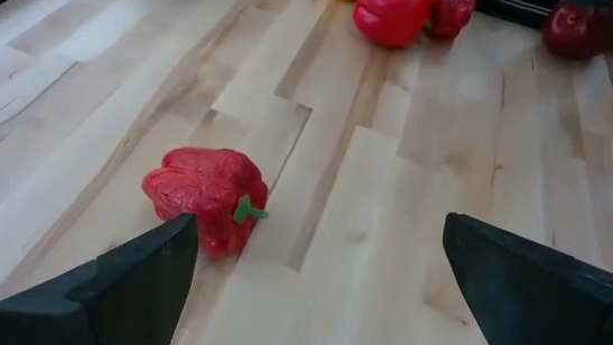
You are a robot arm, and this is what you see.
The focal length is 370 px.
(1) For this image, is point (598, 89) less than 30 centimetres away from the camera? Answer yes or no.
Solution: no
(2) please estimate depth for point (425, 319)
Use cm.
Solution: The depth is 25.5 centimetres.
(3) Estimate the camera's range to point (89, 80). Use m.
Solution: Around 0.331 metres.
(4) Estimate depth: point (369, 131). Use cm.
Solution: Approximately 34.5 centimetres.
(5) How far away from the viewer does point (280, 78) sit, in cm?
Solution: Approximately 36.9 centimetres.
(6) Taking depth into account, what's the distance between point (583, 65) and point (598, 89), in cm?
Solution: It comes to 4.1 centimetres.
